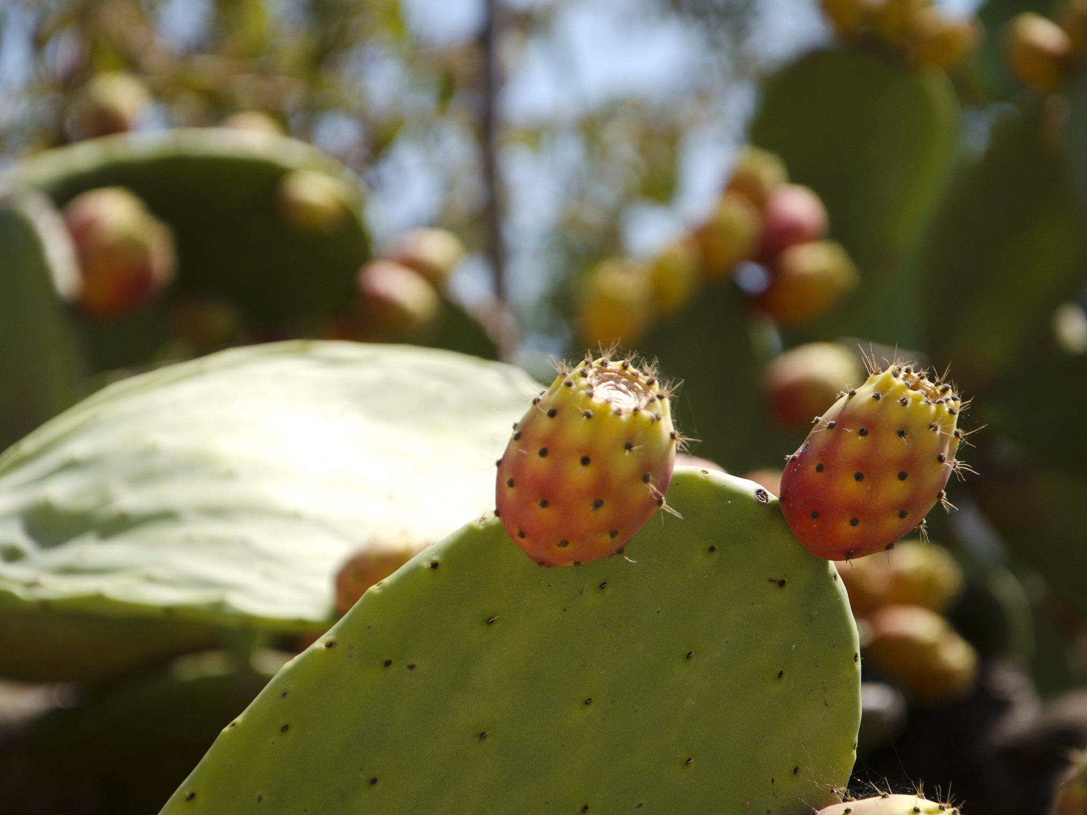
Q1. Does the width of the prickly pear fruit at (587, 462) exceed 10cm? (yes/no)
A1. No

